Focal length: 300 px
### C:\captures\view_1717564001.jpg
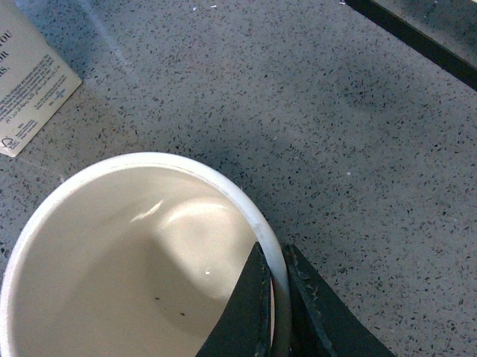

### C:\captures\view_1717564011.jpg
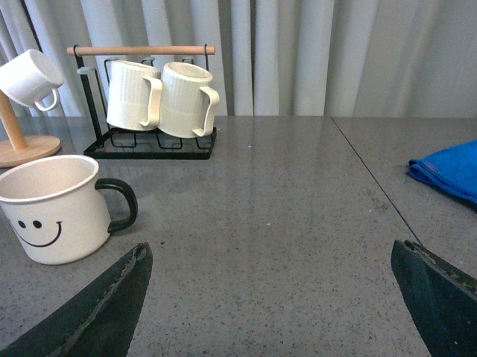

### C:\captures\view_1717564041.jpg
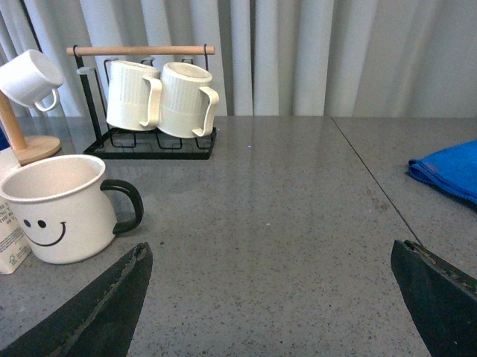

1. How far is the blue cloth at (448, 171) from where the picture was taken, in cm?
That's 42.4 cm.
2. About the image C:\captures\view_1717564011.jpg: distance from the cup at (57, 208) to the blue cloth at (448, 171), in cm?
Around 49.5 cm.
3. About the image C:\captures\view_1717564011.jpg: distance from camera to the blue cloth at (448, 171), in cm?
It's 42.5 cm away.
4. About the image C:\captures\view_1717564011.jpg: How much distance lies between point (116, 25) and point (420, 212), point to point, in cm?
Best guess: 67.9 cm.
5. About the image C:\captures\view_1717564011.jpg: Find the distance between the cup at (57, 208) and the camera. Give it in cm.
Depth: 26.8 cm.
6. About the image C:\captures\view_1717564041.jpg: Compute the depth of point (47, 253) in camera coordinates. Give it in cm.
Roughly 29.0 cm from the viewpoint.
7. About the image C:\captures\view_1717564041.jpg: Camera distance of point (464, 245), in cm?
The depth is 32.6 cm.
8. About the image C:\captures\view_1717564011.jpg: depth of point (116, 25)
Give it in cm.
Its depth is about 63.7 cm.
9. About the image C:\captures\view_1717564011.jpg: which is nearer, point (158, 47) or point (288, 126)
Should be point (158, 47).
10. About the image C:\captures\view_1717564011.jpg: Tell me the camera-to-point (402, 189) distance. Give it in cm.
43.0 cm or so.
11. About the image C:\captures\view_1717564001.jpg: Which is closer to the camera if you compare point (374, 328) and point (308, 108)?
The closer one is point (374, 328).
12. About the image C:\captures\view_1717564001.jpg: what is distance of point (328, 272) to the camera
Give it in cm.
Approximately 18.0 cm.
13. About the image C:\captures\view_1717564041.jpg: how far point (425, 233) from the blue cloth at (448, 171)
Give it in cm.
Around 13.8 cm.
